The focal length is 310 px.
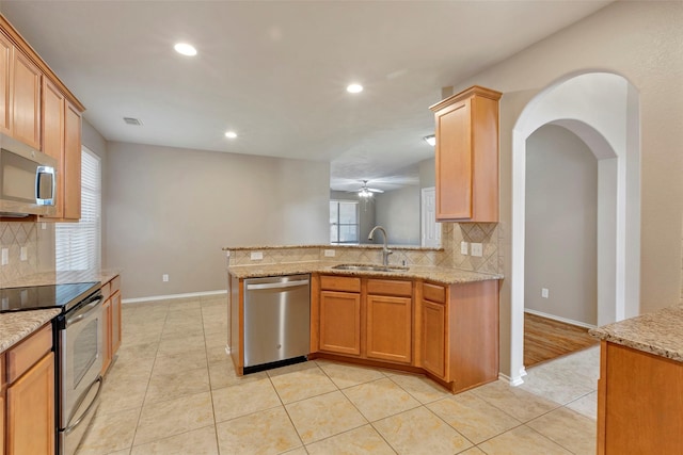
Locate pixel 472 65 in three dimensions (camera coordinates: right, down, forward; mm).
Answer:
(1131, -1403, 2668)

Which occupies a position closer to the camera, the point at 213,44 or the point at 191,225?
the point at 213,44

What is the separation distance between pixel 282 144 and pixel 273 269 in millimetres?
3027

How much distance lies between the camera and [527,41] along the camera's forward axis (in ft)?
7.60

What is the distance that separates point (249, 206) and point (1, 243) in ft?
12.6

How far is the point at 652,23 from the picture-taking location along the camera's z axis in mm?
1729

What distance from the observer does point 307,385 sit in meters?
2.51

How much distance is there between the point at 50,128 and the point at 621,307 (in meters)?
5.66

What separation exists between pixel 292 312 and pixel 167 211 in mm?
3781

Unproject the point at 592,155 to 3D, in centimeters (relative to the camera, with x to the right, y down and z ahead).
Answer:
(308, -89, 378)

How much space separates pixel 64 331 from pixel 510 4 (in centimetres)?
318

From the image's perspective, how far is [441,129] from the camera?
9.05 feet

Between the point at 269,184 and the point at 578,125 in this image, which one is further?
the point at 269,184

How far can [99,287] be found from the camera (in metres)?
2.19

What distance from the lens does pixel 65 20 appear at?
209 cm

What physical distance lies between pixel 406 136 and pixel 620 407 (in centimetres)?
424

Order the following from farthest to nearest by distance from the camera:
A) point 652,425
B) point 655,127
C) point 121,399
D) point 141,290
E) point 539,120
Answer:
1. point 141,290
2. point 539,120
3. point 121,399
4. point 655,127
5. point 652,425

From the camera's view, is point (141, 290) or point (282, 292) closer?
point (282, 292)

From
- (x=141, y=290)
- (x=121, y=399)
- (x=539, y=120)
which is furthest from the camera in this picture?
(x=141, y=290)

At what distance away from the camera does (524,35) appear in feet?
7.39

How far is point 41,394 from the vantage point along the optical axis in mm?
1423

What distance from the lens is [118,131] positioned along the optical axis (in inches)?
178

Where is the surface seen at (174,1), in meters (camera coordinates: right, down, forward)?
(-1.03, -1.40, 1.91)
